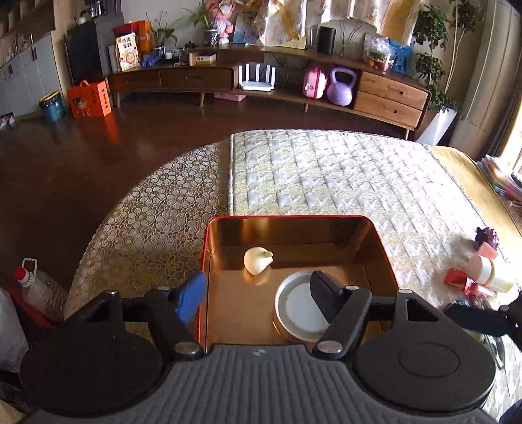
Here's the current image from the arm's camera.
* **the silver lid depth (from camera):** 22 centimetres
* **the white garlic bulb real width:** 3 centimetres
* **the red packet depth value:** 26 centimetres
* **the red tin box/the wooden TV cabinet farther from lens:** the wooden TV cabinet
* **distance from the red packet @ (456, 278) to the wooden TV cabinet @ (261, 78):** 176 centimetres
